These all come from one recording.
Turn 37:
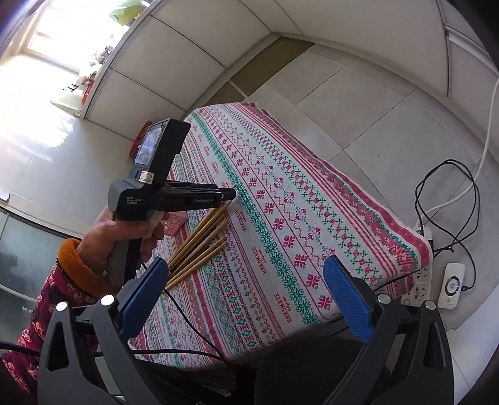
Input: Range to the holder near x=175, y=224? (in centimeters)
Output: 39.0 cm or so.
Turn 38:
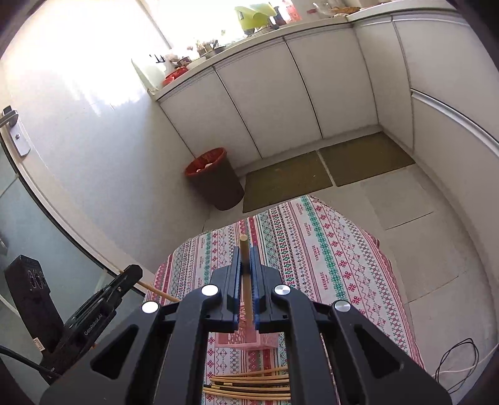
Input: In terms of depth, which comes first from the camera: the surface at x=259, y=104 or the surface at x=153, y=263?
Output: Going with the surface at x=153, y=263.
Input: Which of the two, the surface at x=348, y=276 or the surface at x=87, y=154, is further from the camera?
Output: It would be the surface at x=87, y=154.
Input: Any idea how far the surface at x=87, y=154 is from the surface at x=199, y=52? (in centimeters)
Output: About 128.4 cm apart.
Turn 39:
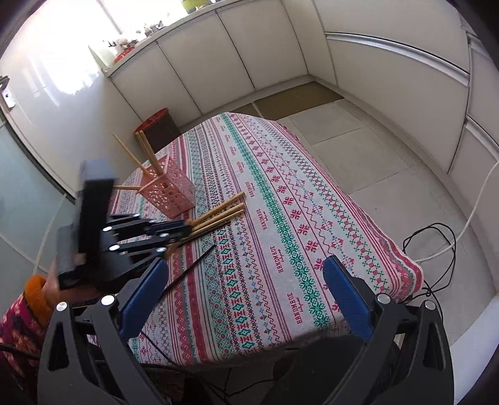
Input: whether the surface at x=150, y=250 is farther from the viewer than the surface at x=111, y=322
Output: yes
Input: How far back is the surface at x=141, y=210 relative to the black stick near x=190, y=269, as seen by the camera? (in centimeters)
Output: 17.1 cm behind.
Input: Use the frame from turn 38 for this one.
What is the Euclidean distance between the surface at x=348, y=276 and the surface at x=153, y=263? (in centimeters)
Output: Around 66.2 cm.
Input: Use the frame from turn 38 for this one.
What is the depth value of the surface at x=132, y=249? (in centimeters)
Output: I'd say 57.9 cm.
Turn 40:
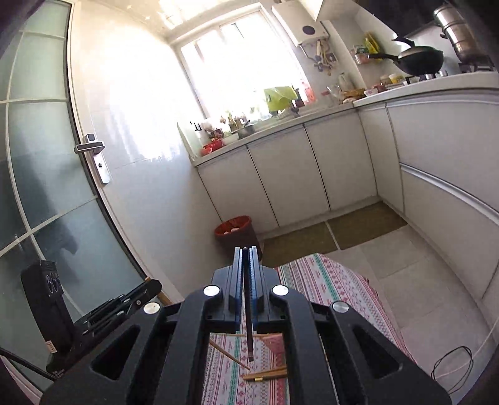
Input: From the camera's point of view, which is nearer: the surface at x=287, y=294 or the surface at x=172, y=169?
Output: The closer one is the surface at x=287, y=294.
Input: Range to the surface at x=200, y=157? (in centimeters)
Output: Looks like 136.9 cm.
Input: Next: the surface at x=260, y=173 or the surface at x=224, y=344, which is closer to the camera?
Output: The surface at x=224, y=344 is nearer.
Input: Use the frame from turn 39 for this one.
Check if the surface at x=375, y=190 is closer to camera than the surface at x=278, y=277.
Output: no
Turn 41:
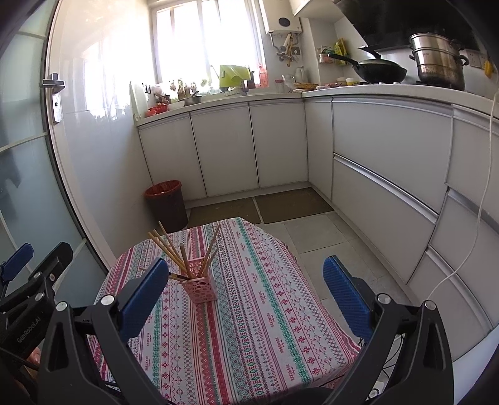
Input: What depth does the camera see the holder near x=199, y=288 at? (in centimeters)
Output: Maybe 43.0 cm.
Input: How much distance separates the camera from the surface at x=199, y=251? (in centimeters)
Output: 64.0 cm or so.
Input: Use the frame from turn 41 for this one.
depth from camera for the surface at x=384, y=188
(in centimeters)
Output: 62.7 cm, roughly.
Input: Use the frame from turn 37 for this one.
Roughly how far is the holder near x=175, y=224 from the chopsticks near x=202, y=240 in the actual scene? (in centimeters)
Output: Roughly 9.1 cm in a straight line.
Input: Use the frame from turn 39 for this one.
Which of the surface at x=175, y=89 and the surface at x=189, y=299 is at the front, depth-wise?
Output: Pretty sure it's the surface at x=189, y=299.
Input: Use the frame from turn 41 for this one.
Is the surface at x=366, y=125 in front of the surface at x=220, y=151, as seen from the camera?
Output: yes
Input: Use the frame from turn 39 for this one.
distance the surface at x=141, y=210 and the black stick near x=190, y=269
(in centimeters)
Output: Approximately 27.2 cm.
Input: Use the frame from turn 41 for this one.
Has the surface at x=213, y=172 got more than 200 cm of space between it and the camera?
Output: no
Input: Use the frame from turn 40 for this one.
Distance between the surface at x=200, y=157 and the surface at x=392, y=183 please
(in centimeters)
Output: Somewhere around 132.5 cm.
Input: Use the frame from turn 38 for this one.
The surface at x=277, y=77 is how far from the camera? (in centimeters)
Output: I'd say 83.5 cm.
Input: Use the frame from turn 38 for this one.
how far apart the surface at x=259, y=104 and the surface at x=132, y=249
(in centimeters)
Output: About 93.1 cm apart.
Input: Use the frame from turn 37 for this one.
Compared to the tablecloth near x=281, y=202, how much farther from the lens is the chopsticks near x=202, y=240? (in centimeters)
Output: Roughly 8.6 cm.
